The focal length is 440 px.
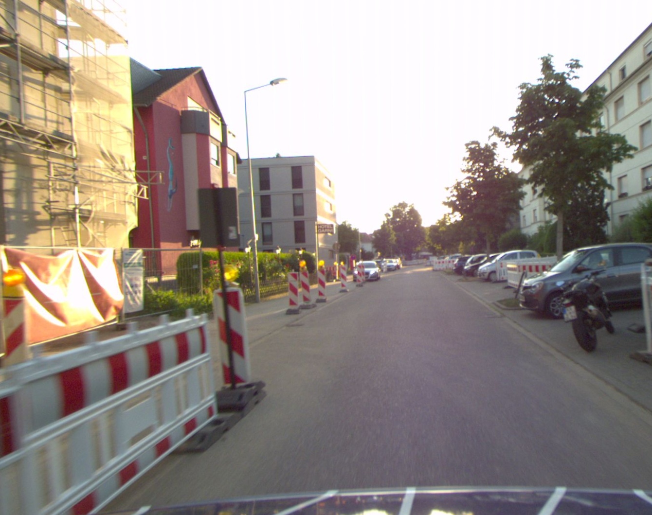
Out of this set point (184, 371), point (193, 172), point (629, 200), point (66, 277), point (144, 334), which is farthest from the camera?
point (629, 200)

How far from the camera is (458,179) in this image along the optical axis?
25768mm

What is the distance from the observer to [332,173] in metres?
57.0

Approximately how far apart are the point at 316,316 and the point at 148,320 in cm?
456

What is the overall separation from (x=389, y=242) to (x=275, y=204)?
3264 centimetres

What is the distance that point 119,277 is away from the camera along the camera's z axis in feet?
39.6

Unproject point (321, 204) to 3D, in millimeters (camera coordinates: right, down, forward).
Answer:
(228, -5827, 50019)

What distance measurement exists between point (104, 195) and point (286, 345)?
873cm

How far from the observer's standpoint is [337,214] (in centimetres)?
5871

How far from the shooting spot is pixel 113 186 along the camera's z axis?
15.4m

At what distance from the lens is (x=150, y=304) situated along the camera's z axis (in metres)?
14.8

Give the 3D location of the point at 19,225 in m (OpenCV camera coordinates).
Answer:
(-7.86, -0.83, 13.72)

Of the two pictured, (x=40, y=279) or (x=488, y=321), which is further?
(x=488, y=321)

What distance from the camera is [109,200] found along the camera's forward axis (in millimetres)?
15239

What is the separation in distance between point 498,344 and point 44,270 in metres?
8.48

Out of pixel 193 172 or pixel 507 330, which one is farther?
pixel 193 172

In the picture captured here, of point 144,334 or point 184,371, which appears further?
point 144,334

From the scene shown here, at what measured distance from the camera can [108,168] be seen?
1537 centimetres

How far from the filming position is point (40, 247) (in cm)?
1432

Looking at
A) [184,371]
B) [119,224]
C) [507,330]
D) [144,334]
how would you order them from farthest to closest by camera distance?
[119,224] > [144,334] > [507,330] > [184,371]

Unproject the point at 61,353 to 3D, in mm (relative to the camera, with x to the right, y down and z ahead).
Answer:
(-5216, 2008, 10355)

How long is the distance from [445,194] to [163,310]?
16.9 metres

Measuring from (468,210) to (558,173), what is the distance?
14.0m
